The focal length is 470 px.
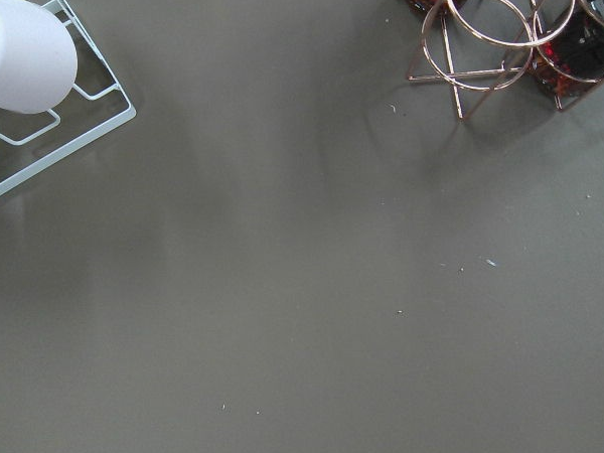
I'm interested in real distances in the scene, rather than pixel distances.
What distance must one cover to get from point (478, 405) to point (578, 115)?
0.875ft

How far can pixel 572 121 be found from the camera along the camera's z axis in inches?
16.43

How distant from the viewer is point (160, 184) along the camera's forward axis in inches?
15.72

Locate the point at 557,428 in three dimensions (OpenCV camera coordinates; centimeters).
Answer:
(19.9, 15.8, 36.5)

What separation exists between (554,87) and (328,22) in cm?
20.5

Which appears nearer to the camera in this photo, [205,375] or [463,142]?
[205,375]

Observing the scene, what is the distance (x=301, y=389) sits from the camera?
1.208ft

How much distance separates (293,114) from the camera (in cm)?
41.4

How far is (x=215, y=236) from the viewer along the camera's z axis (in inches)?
15.40

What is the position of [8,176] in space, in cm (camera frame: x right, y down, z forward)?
(-25.1, -4.3, 39.7)

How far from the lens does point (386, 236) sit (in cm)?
39.3

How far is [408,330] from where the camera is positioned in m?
0.378

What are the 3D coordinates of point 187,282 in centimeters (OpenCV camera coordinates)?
(-9.4, 4.6, 38.3)

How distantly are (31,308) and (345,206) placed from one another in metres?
0.271

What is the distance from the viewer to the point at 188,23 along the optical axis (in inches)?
16.89

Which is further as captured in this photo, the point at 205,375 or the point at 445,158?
the point at 445,158

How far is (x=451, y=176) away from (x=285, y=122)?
15.1 cm

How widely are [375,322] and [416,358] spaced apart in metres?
0.042

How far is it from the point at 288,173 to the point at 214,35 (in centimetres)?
14.7

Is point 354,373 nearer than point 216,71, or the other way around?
point 354,373

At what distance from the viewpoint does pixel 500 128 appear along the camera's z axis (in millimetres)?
415
